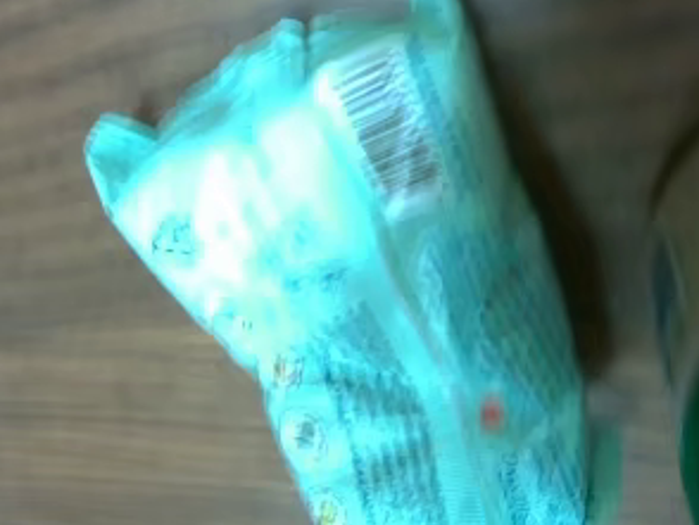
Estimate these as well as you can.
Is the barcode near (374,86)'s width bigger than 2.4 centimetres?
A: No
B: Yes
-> A
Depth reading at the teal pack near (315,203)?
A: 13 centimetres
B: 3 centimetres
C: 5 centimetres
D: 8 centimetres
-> A
